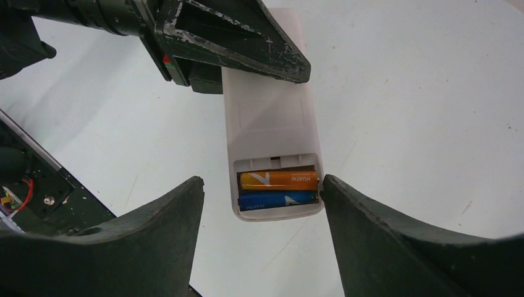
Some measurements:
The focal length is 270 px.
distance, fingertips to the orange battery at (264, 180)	0.4 centimeters
